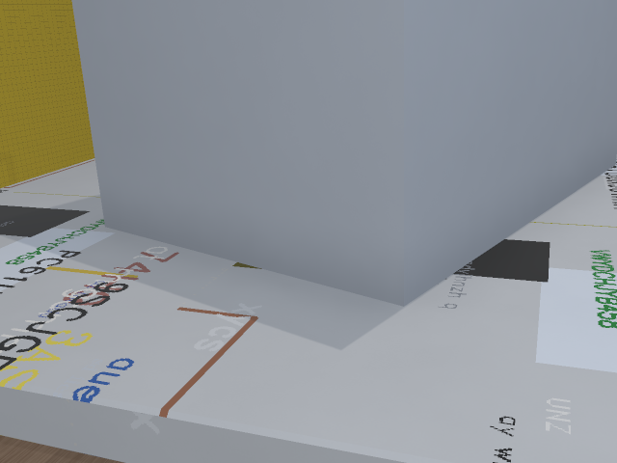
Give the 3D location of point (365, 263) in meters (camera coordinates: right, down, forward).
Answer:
(0.030, 0.017, 0.342)

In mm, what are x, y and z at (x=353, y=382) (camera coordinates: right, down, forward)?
(18, 62, 267)

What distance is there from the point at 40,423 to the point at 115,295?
0.321ft

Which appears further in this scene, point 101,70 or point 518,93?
point 101,70

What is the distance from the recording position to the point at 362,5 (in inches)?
11.92

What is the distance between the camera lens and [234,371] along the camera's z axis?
0.916 ft

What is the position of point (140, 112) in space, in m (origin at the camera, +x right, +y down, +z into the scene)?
(-0.110, -0.078, 0.429)

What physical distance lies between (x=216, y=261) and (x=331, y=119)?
5.07 inches

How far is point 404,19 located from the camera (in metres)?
0.292

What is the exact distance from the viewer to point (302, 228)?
0.364m

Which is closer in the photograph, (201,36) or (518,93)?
(201,36)

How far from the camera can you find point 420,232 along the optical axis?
0.336 metres

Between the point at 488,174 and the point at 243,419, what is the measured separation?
22.1 centimetres

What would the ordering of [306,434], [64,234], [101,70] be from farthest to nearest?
[64,234]
[101,70]
[306,434]

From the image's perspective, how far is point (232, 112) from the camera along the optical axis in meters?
0.375

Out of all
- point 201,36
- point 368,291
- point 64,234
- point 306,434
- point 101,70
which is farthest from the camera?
point 64,234

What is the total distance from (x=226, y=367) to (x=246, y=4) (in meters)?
0.190

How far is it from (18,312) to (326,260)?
167 millimetres

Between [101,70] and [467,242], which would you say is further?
[101,70]

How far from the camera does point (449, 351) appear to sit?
288 mm

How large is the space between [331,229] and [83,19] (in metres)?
0.234

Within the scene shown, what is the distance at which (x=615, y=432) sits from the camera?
0.748ft

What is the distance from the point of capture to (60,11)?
8.895 feet
